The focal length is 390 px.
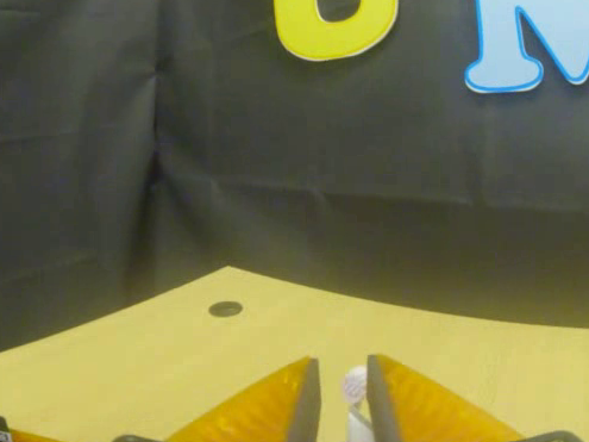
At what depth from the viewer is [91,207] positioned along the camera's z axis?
871 mm

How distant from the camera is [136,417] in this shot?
33.4 cm

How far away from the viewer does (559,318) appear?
444 millimetres

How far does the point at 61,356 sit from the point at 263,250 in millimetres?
499

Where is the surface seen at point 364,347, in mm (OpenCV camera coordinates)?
(89, 192, 479)

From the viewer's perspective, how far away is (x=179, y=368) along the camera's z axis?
437mm

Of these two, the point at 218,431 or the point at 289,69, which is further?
the point at 289,69

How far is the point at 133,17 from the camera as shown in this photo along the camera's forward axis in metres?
0.856

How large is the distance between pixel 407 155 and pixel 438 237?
154 mm

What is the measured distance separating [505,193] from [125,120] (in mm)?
897

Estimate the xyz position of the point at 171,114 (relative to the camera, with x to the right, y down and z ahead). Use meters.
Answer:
(-0.331, -0.308, 0.940)

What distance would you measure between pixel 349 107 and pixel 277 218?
0.296 meters

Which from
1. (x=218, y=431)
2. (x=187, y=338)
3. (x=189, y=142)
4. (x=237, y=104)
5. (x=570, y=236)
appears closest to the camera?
(x=218, y=431)

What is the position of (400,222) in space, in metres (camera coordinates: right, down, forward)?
(0.171, 0.003, 0.602)

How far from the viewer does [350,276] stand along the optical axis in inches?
27.43

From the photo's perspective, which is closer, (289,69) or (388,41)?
(388,41)

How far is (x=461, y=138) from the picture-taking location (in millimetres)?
501

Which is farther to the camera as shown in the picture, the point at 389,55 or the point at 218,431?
the point at 389,55

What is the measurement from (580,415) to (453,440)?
349 mm

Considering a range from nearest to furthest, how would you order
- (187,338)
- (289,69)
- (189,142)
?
(187,338)
(289,69)
(189,142)

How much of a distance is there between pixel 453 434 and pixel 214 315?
0.546 meters

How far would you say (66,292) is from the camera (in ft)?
2.729

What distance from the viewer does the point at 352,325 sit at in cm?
54.3
